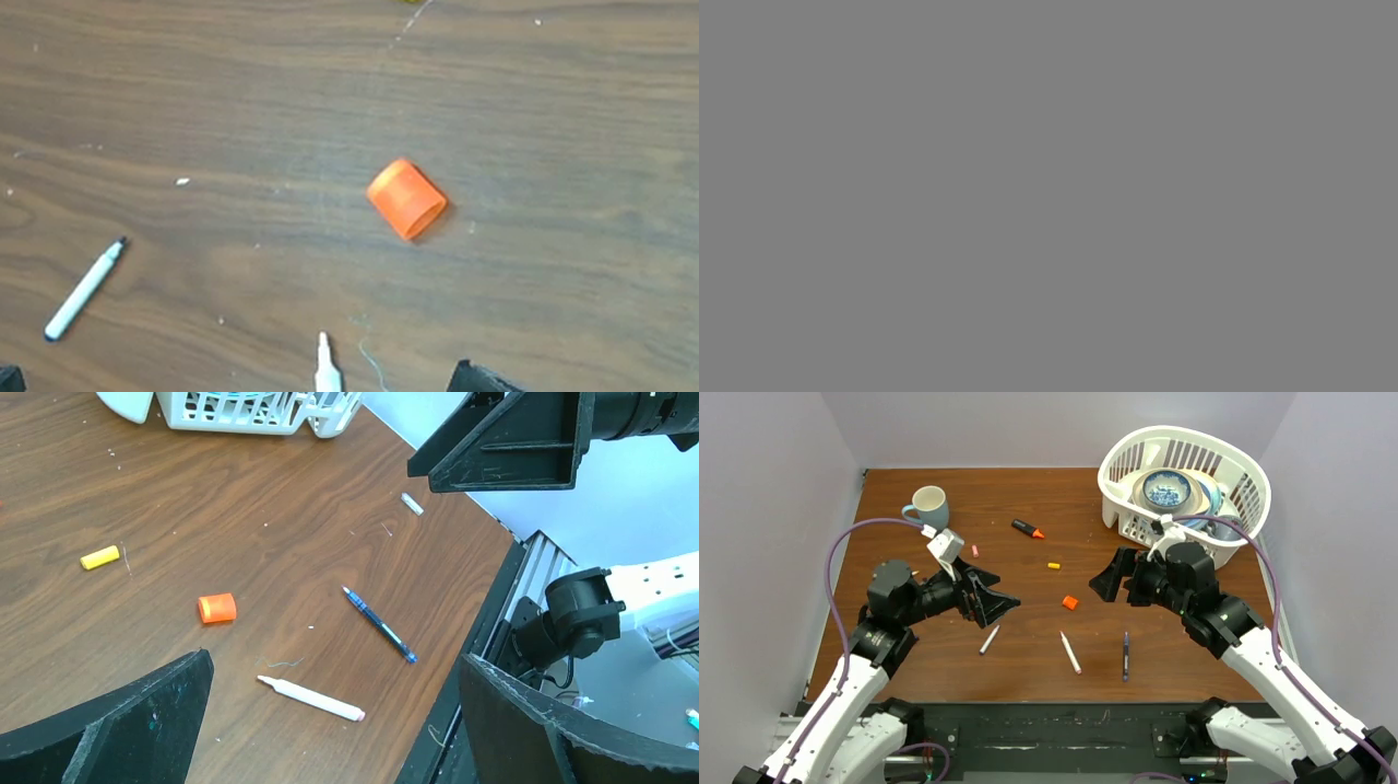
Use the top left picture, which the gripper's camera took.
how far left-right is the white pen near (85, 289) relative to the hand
Estimate: 9.7 centimetres to the left.
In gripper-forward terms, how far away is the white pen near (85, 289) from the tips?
The white pen near (85, 289) is 21.8 centimetres ahead.
